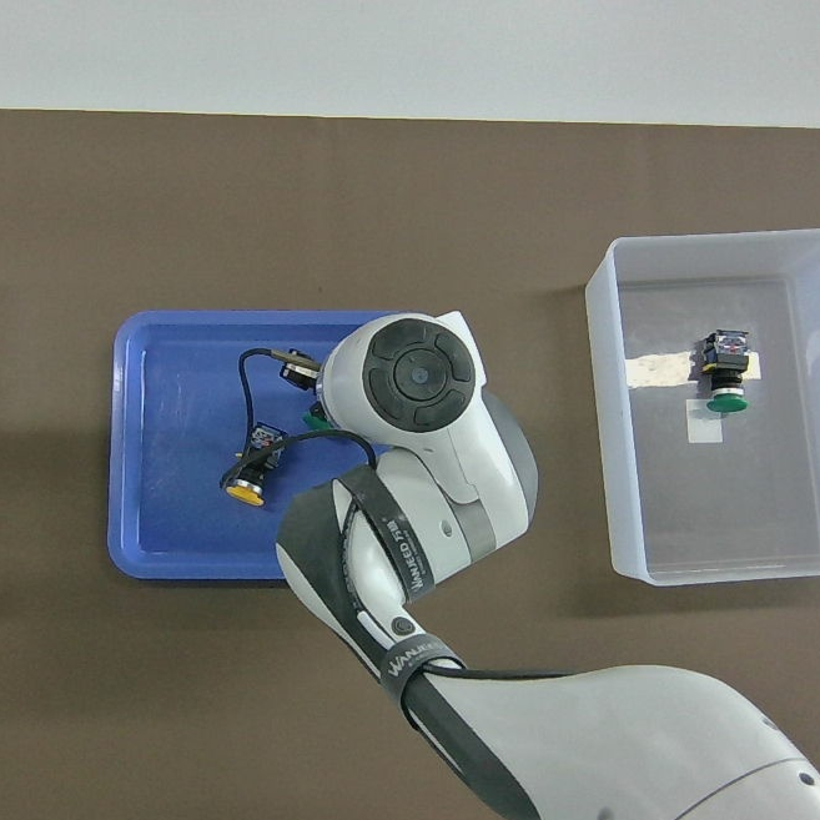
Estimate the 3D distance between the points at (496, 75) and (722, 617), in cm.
62.2
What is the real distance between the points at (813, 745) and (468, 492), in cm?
56.1
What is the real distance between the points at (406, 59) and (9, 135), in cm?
44.1
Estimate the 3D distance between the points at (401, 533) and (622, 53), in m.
0.694
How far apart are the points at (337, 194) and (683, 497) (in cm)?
48.4
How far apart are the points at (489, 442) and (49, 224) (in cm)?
58.8
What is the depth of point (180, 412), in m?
0.883
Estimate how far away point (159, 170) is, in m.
0.924
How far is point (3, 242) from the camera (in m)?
0.902
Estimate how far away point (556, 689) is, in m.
0.447
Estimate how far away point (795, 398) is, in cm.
89.1
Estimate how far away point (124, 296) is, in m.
0.897
